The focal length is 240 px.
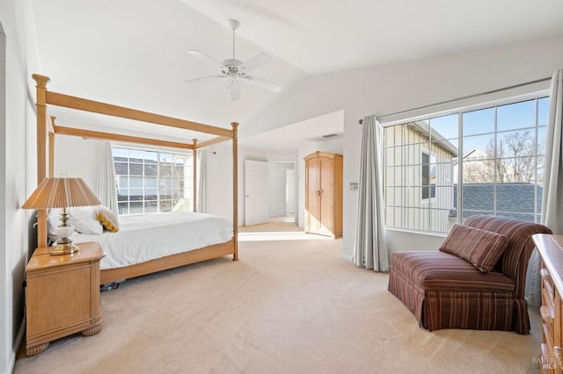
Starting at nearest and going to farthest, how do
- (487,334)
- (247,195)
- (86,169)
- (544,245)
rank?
(544,245) < (487,334) < (86,169) < (247,195)

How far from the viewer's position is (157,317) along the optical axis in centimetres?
211

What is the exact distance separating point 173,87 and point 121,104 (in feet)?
3.40

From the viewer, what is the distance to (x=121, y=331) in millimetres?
1906

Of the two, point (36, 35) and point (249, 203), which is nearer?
point (36, 35)

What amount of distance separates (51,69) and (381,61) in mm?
4419

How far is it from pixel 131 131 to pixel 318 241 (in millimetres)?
4505

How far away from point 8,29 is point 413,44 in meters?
3.36

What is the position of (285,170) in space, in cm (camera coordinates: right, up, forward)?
(15, 63, 948)

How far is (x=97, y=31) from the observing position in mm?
2758

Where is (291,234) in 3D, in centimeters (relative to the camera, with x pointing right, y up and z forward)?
(24, -112, 568)

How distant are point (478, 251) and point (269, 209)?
23.6 ft

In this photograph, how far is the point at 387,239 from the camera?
3436mm

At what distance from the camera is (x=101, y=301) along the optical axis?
7.89 ft

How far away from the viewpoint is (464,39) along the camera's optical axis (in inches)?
95.1

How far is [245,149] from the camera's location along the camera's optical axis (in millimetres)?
7020

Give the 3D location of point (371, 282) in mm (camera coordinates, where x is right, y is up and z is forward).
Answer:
(1079, -1142, 2906)

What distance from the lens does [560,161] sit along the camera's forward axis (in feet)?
7.00

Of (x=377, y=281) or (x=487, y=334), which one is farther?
(x=377, y=281)

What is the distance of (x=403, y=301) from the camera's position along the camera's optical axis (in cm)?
233

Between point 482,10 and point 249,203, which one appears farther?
point 249,203

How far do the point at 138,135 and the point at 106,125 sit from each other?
0.56 m

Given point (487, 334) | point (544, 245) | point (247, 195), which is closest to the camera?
point (544, 245)
